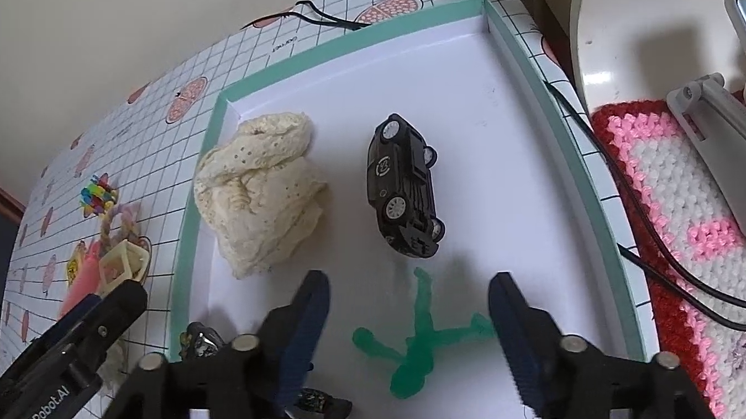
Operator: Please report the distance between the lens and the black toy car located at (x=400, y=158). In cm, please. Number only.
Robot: 16.0
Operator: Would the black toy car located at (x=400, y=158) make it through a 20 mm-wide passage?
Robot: Nope.
